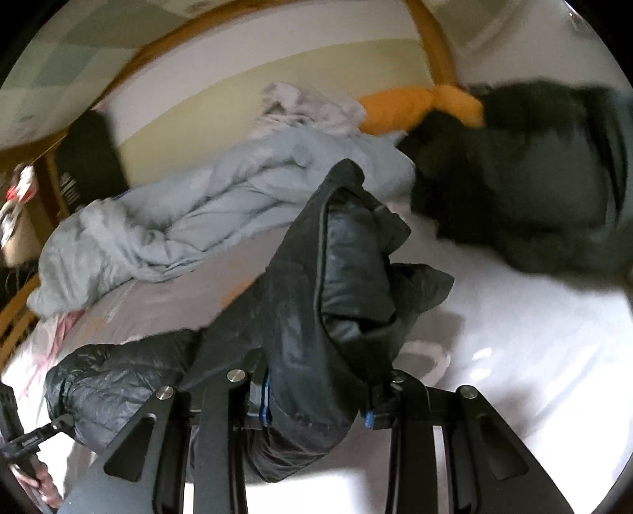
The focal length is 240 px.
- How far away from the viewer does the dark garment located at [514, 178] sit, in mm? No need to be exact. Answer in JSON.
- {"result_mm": 163}
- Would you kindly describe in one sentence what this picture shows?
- The picture shows black gripper jaws at a dark padded garment above a pale, sheet-covered surface, with a rumpled grey blanket, an orange fabric item and another dark bundle behind it.
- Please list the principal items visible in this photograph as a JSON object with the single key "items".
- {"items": ["black gripper jaws", "dark padded garment", "grey blanket", "orange fabric item", "dark bundled fabric", "white sheet", "curved brown frame"]}
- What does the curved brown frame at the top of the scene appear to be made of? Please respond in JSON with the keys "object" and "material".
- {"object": "curved brown frame", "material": "wood"}
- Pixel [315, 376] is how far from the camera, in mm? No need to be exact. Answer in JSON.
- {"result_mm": 72}
